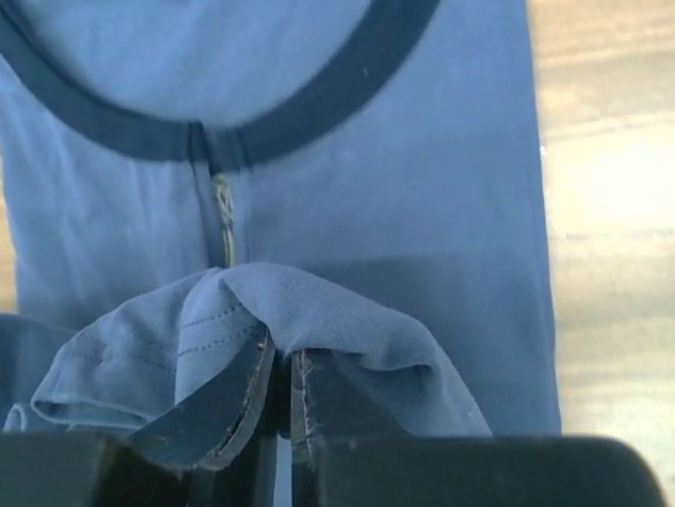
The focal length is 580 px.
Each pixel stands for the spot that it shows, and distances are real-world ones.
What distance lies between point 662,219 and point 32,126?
284mm

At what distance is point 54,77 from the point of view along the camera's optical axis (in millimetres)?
264

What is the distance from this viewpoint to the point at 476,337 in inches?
9.03

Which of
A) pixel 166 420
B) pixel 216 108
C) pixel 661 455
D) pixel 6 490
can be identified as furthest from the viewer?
pixel 216 108

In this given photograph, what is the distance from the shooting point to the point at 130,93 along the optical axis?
0.265m

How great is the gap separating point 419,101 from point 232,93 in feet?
0.271

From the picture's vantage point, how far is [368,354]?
0.450 ft

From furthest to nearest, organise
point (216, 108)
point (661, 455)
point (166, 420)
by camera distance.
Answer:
point (216, 108)
point (661, 455)
point (166, 420)

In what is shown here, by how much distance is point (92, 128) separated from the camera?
0.876ft

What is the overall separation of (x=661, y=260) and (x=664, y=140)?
4.4cm

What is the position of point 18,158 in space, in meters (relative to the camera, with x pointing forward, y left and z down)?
(0.281, 0.161, -0.048)

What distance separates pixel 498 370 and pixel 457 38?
0.132 m

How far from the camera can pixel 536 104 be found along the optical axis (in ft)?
0.741

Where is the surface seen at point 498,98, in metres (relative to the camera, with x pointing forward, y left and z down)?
(0.228, -0.063, -0.061)

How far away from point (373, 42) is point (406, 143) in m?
0.043

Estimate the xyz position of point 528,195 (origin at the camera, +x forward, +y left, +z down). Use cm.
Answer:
(22.6, -7.4, -2.2)

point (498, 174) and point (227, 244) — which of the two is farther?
point (227, 244)

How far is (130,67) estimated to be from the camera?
0.265 m

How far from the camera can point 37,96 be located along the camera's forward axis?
0.885 feet

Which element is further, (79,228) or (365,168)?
(79,228)

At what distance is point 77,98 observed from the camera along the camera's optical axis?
0.864 ft

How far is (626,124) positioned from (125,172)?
21.3 centimetres
